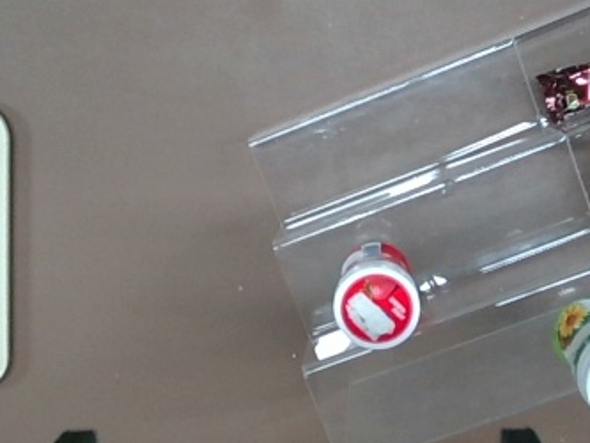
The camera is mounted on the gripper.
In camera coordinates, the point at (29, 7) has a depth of 58 cm.
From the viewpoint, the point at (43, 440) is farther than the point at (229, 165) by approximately 10 cm.
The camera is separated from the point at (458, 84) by 54 cm.
